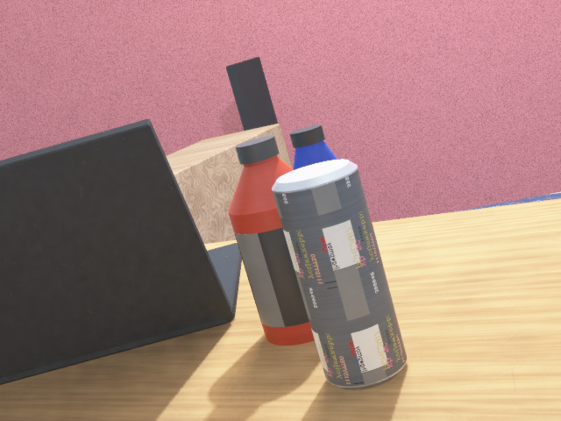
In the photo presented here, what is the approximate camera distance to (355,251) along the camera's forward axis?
0.436 meters

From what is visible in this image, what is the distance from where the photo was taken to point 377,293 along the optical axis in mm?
446

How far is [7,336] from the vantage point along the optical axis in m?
0.609

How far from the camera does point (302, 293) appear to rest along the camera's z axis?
1.503 ft

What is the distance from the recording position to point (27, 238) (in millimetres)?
543

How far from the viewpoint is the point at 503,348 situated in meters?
0.458

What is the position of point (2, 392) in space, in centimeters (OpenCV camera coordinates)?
(-23.1, 15.1, 62.7)

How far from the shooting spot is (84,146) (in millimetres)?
498

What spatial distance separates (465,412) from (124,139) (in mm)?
273

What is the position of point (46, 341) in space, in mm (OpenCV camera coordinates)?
(-192, 108, 620)

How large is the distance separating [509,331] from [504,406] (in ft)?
0.299

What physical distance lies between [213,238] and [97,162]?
139.0 centimetres

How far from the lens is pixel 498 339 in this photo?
471 mm

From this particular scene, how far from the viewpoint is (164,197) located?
537mm

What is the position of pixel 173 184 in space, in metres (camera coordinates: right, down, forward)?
(-0.075, -0.018, 0.531)

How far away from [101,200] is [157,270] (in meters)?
0.082

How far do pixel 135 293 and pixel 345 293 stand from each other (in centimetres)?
22.2

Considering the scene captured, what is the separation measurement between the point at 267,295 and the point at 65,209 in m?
0.156
